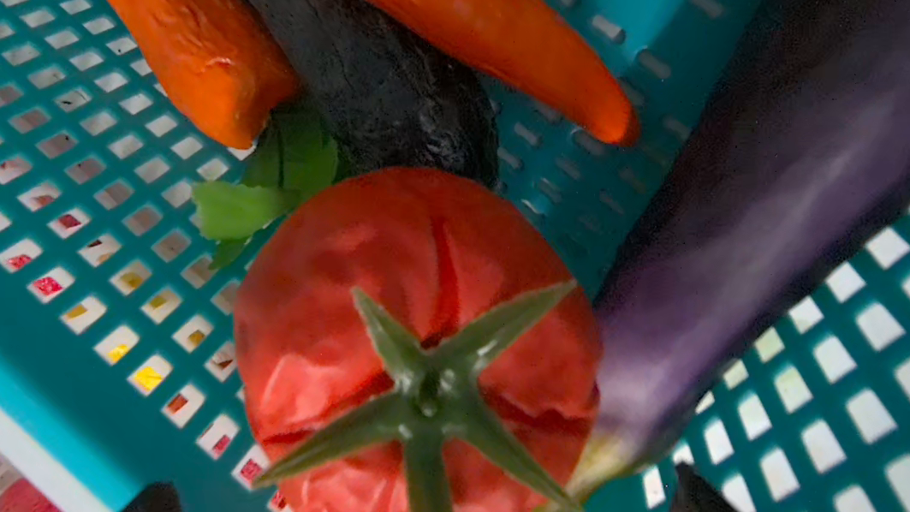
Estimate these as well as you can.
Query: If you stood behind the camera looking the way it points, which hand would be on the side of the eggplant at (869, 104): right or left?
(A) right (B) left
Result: A
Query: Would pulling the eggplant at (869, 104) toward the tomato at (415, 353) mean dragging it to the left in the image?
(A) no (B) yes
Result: B
